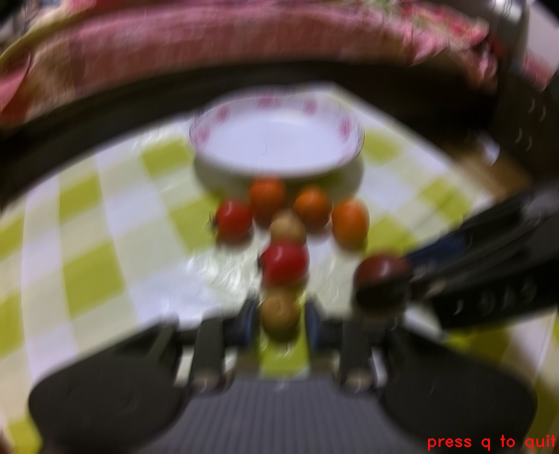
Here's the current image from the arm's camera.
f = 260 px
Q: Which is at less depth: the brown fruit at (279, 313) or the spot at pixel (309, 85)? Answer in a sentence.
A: Between the brown fruit at (279, 313) and the spot at pixel (309, 85), the one that comes first in depth is the brown fruit at (279, 313).
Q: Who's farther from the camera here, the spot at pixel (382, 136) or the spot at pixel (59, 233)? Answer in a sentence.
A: Given the spot at pixel (382, 136) and the spot at pixel (59, 233), the farther one from the lens is the spot at pixel (382, 136).
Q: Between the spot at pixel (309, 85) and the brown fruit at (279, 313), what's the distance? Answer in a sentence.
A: Taking depth into account, the spot at pixel (309, 85) and the brown fruit at (279, 313) are 15.7 in apart.
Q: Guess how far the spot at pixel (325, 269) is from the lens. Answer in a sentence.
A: The distance from the camera to the spot at pixel (325, 269) comes out to 7.6 in.
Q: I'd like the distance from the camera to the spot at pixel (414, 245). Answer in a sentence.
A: The picture puts the spot at pixel (414, 245) at a depth of 8.2 in.
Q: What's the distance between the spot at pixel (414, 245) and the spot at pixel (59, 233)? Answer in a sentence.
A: The direct distance between the spot at pixel (414, 245) and the spot at pixel (59, 233) works out to 13.3 in.
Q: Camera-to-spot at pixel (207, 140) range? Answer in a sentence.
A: Along the camera's viewing axis, the spot at pixel (207, 140) is 10.2 in out.
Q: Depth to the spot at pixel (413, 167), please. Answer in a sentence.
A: In this image, the depth of the spot at pixel (413, 167) is roughly 10.9 in.
